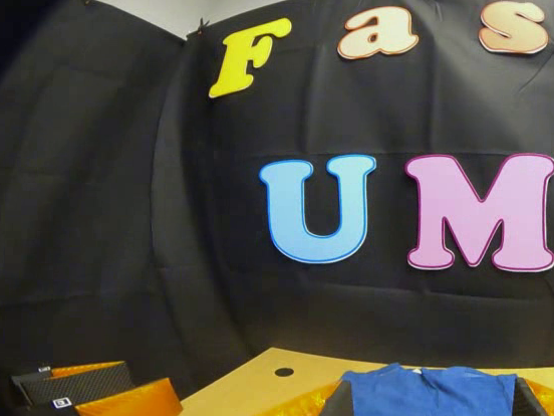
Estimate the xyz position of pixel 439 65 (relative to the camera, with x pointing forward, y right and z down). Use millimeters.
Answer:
(696, 369, -438)

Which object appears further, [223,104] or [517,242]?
[223,104]

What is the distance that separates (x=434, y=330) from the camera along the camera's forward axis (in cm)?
69.7

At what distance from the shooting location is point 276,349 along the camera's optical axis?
97.5 centimetres

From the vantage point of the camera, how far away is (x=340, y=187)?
82.5 centimetres

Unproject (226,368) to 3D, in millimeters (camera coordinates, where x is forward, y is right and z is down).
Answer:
(1049, -243, 621)

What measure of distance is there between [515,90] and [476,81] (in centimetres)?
10.4

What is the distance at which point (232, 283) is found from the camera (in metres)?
1.034

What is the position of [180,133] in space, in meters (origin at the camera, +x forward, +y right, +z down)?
(1.027, -0.347, -0.276)

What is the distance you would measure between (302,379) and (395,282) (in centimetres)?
39.4

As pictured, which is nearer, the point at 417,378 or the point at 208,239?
the point at 417,378

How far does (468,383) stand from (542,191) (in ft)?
1.865

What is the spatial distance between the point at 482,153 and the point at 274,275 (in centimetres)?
68.4

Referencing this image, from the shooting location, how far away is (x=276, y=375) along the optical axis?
0.799 m

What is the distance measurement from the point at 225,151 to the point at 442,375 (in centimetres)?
96.6

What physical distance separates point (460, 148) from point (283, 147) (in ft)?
1.573

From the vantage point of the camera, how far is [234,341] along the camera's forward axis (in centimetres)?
106.6

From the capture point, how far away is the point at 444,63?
2.260 feet

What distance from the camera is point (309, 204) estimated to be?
872mm

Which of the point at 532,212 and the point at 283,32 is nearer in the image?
the point at 532,212

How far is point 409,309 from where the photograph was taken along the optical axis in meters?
0.732
